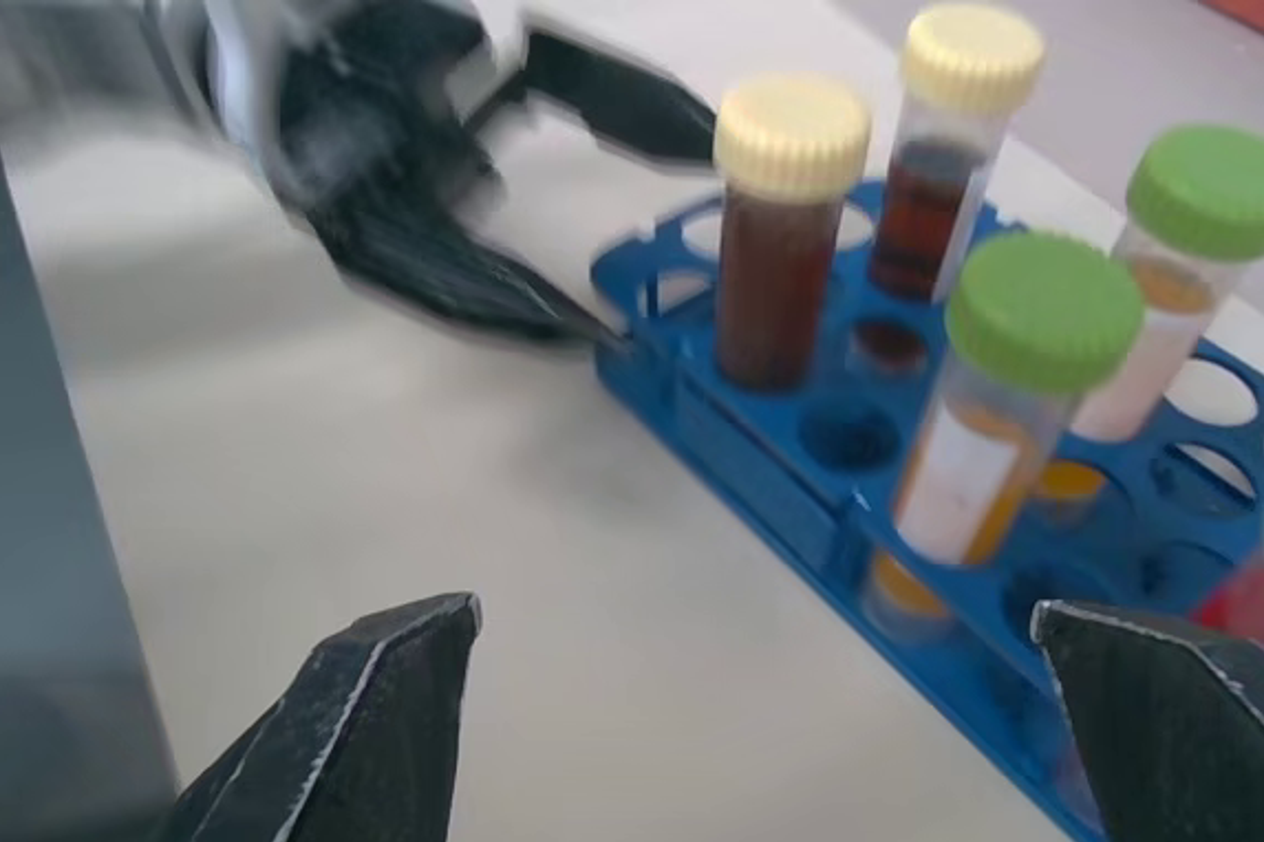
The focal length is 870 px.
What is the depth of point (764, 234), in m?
0.20
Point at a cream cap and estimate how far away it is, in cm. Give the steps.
Location: (795, 131)
Edge pixels: (715, 138), (868, 138)
Size in pixels = 868 - 715 = 153 px
True size ≈ 3.4 cm
Depth = focal length * true size / size in pixels = 870 * 3.4 / 153 = 19.3 cm
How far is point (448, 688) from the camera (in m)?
0.09
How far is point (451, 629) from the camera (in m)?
0.09
